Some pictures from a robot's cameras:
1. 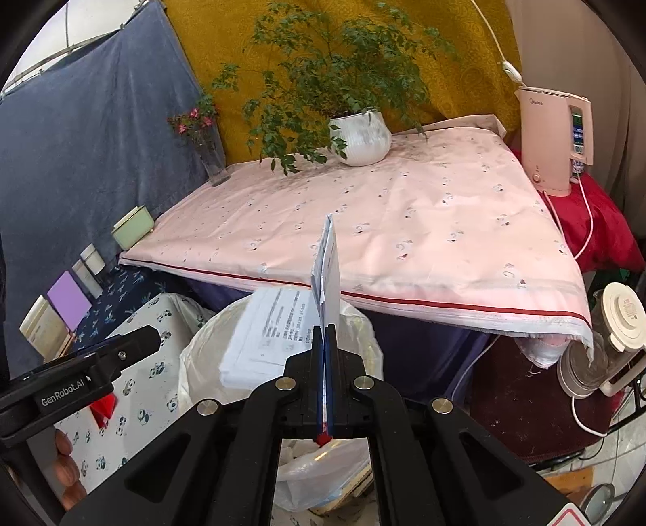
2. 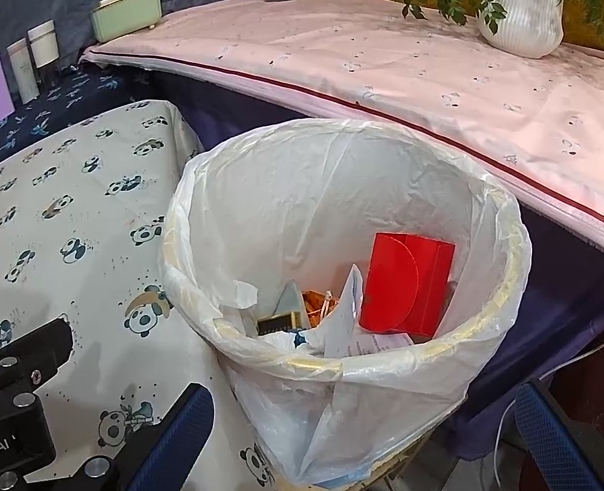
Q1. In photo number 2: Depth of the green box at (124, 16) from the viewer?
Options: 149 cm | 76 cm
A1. 76 cm

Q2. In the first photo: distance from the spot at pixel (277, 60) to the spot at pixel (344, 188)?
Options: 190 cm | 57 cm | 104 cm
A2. 57 cm

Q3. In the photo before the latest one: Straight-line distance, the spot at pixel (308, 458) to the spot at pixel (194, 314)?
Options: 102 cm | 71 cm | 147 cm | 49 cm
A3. 49 cm

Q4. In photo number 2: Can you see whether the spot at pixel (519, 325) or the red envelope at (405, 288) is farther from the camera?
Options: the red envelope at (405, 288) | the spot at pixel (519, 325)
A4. the spot at pixel (519, 325)

